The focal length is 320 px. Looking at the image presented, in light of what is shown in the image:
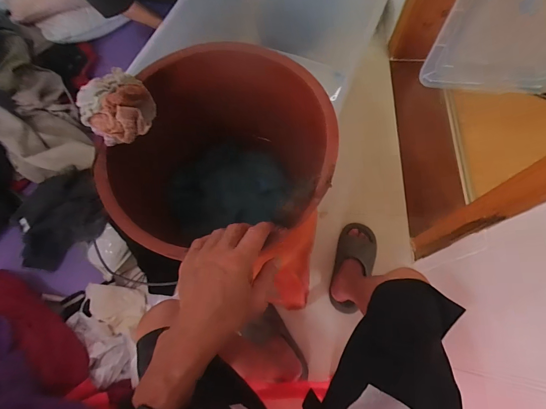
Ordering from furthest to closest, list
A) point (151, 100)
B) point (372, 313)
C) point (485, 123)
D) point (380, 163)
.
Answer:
point (485, 123), point (380, 163), point (372, 313), point (151, 100)

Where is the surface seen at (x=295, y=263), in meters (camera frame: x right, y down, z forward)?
(0.046, 0.121, 0.660)

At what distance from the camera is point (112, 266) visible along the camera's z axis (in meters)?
0.960

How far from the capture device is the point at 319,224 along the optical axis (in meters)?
1.056

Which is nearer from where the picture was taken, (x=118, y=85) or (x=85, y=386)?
(x=118, y=85)

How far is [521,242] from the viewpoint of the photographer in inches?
22.71

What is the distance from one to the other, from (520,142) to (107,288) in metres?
1.661

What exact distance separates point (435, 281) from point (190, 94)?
0.810 m

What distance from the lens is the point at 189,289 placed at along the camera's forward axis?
328 mm

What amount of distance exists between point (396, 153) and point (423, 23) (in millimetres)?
483

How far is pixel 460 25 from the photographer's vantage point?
107.8cm

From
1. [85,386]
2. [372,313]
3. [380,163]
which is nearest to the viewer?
[372,313]

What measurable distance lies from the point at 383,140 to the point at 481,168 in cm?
50.5

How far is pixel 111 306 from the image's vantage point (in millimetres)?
964

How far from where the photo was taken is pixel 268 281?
14.09 inches

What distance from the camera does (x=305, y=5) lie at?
1236 millimetres

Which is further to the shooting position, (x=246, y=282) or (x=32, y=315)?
(x=32, y=315)

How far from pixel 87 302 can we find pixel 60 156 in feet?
1.735

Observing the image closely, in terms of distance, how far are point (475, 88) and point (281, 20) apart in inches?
32.19

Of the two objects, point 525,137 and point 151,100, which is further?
point 525,137

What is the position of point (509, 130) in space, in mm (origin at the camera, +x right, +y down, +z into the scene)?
(984, -309, 1329)

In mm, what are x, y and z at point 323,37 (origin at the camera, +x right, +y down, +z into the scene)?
(198, -660, 1264)

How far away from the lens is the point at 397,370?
1.563ft
